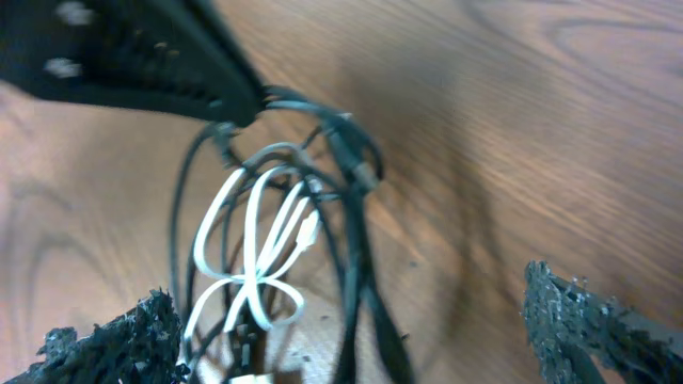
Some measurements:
- viewer distance to the point at 274,139 (millimetres): 320
- foreground pick, the point at 146,341 vs the point at 655,257: point at 146,341
- closer: the point at 552,194 or the point at 251,186: point at 552,194
- camera range to the point at 151,193 (millimetres): 321
- the point at 251,186 distance from the point at 274,139 (millimetres): 51
- the point at 304,72 camera distance (millimetres): 355
